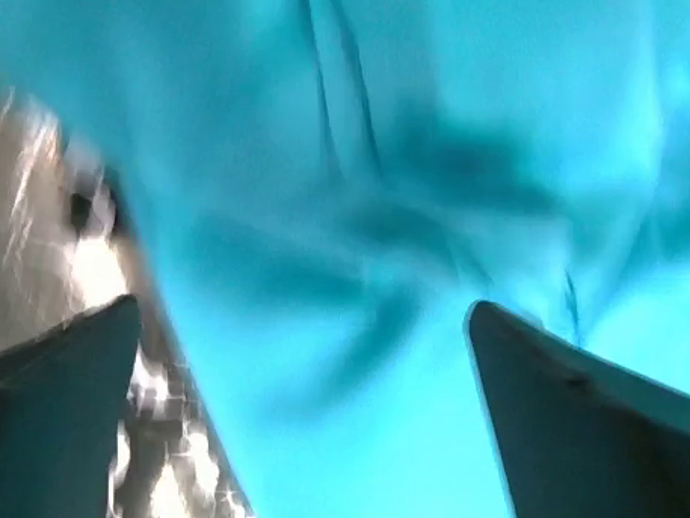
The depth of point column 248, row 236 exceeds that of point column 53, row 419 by 7 cm.
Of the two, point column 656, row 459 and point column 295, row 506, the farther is point column 295, row 506.
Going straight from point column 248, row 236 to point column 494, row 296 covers 8 cm.
